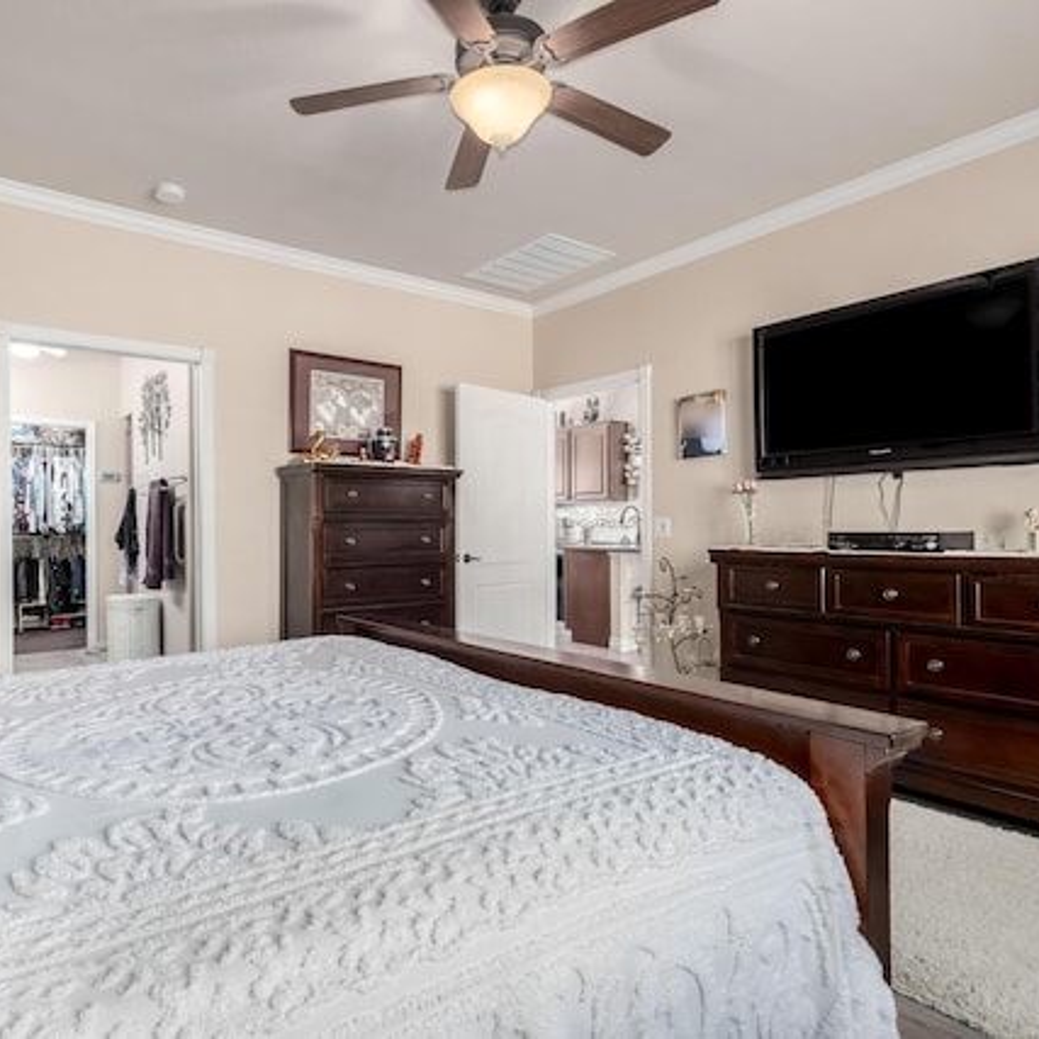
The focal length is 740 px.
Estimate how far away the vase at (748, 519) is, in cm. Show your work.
Opposite edges: (747, 492), (752, 546)
True span ≈ 27.6 cm
Apparent span = √((752 − 747)² + (546 − 492)²) = 54 px
Distance from the camera = focal length × true span ÷ apparent span = 740 × 27.6 ÷ 54 = 378.2 cm
